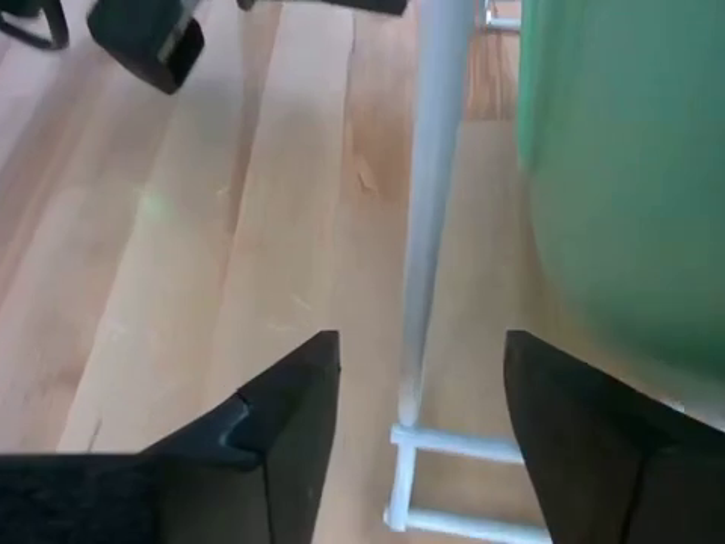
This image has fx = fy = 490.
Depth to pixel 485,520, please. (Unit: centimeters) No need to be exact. about 14 cm
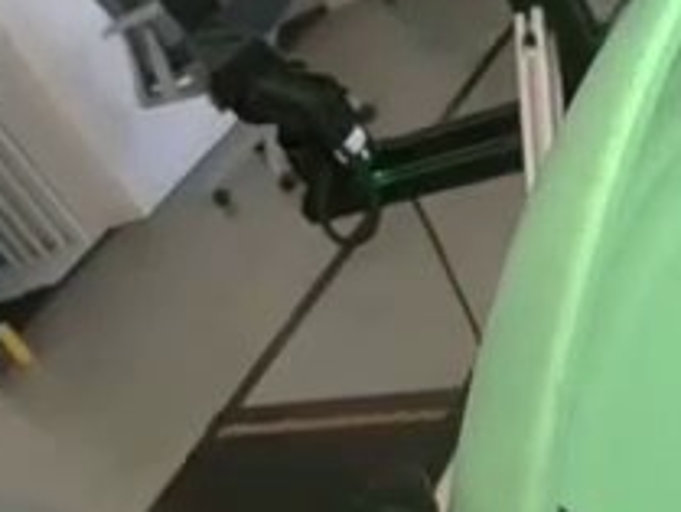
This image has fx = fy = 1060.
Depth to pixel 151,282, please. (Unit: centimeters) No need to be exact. about 350 cm
